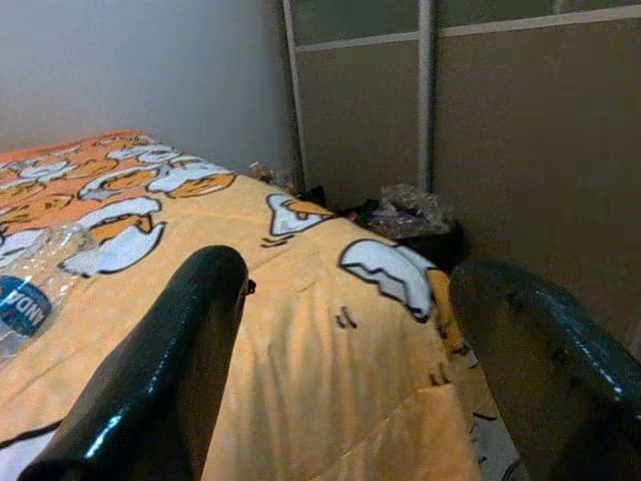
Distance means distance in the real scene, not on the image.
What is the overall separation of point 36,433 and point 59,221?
426mm

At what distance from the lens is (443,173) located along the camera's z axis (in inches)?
47.41

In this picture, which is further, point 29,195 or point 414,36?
point 414,36

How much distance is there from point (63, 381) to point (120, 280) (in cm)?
13.5

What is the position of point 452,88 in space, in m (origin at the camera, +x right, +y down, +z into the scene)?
(0.356, -0.400, 1.087)

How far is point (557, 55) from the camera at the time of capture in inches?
34.09

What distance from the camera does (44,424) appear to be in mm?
286

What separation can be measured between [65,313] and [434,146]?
105.5cm

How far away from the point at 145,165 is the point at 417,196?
2.385 feet

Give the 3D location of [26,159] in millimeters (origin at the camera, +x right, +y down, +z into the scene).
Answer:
(-808, -211, 1102)

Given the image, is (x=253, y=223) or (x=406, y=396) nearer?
(x=406, y=396)

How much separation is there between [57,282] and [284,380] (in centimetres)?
28.9

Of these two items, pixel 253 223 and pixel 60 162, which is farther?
pixel 60 162

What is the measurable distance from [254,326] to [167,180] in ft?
1.563

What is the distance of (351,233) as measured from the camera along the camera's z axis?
0.496m

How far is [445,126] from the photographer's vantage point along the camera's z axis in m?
1.144

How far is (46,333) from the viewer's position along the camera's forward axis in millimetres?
365

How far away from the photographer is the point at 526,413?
0.248ft

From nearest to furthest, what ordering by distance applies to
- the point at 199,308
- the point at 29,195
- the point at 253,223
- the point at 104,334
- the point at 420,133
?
the point at 199,308
the point at 104,334
the point at 253,223
the point at 29,195
the point at 420,133

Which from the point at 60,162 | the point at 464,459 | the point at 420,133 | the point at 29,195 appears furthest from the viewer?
the point at 420,133

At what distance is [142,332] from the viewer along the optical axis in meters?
0.066

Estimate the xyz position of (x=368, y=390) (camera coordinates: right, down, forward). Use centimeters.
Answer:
(4.5, 14.5, 38.0)

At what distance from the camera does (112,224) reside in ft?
1.872
